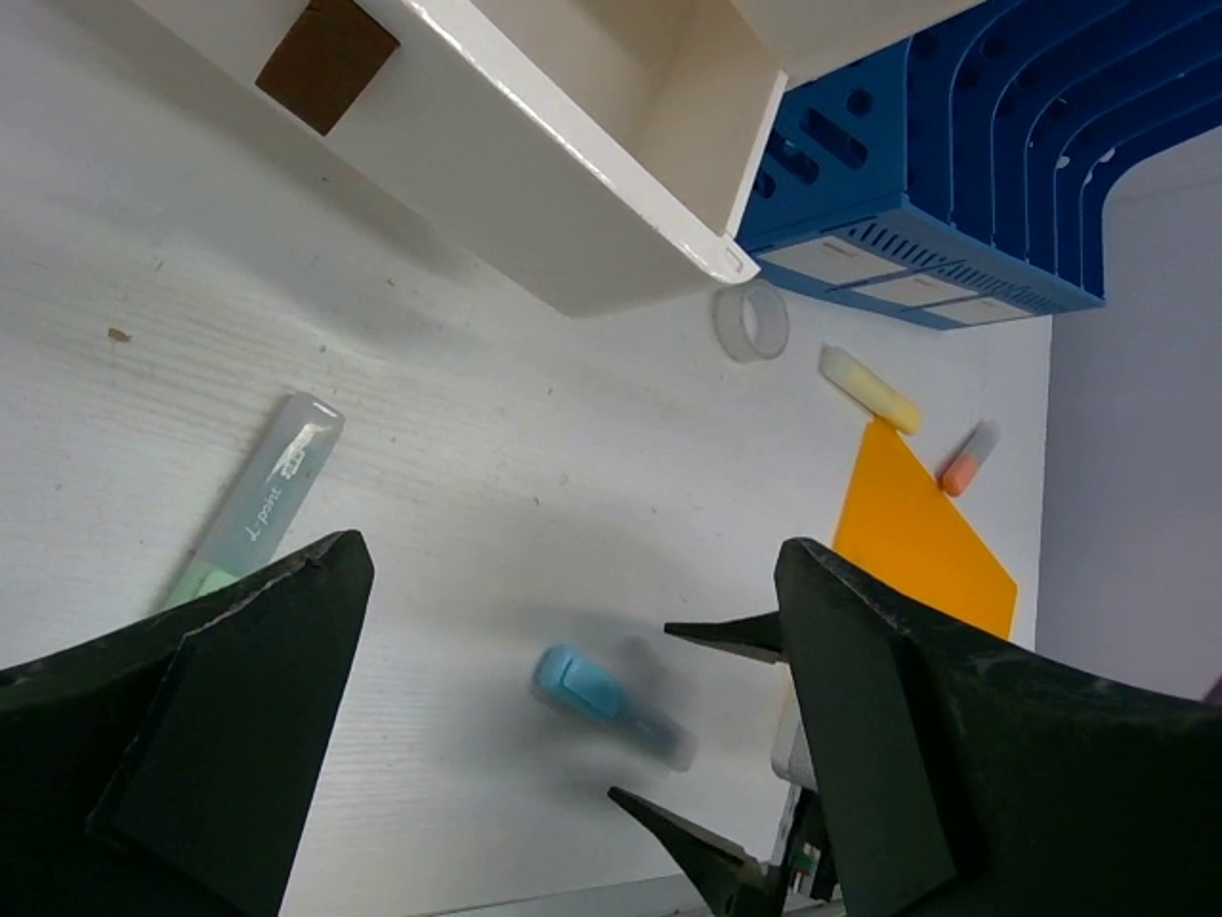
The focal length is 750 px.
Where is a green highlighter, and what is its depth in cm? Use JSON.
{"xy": [239, 543], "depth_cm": 26.9}
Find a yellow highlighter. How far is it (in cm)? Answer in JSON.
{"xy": [842, 367], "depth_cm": 53.3}
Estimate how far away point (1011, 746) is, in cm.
6.5
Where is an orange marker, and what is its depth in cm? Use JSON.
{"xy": [961, 472], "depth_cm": 64.2}
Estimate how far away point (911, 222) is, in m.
0.38
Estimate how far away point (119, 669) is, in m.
0.08
